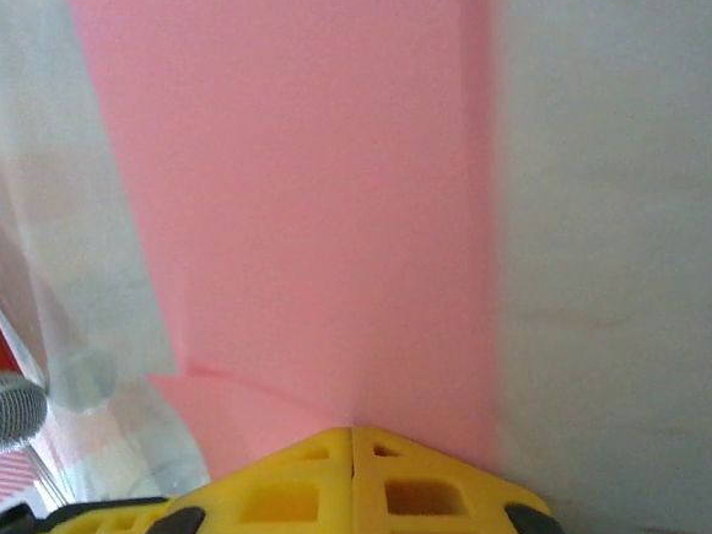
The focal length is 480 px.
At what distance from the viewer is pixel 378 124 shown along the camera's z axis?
0.220 ft

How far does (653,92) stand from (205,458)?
153 millimetres

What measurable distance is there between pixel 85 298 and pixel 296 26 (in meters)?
0.167

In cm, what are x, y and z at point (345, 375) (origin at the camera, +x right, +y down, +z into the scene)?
(-0.2, 2.0, 8.9)

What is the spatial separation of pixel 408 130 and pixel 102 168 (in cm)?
11.2

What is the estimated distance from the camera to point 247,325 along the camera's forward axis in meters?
0.109

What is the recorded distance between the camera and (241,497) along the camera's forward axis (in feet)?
0.215

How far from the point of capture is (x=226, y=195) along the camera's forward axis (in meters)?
0.099

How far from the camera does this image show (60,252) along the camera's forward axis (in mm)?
198

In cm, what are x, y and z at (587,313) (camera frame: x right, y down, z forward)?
(2.6, 0.5, 5.5)

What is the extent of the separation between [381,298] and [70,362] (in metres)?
0.236

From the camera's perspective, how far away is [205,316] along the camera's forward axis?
122 mm

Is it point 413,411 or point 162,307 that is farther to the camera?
point 162,307

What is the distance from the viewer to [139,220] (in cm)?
13.3

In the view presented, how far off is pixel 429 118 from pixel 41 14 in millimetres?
137

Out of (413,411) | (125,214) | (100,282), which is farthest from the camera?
(100,282)

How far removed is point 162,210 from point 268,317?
0.044 meters

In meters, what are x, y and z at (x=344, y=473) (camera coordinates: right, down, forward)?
(-0.002, 0.031, 0.072)

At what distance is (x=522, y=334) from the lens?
6.2 centimetres

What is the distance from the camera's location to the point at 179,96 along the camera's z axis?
0.100m

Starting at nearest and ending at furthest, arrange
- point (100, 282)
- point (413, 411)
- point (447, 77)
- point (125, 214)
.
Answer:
point (447, 77)
point (413, 411)
point (125, 214)
point (100, 282)

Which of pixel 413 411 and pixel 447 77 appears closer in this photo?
pixel 447 77
